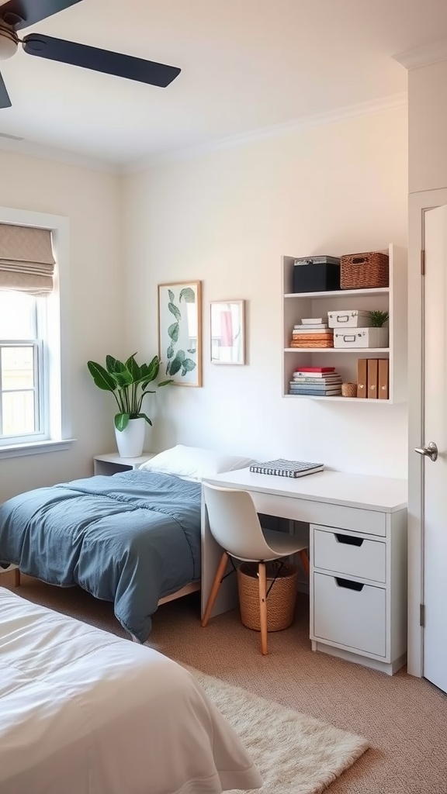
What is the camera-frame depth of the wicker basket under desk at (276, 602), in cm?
349.4
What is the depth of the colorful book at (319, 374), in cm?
371.3
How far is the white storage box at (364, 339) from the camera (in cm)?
350.2
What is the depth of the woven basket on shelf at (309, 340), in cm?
365.6
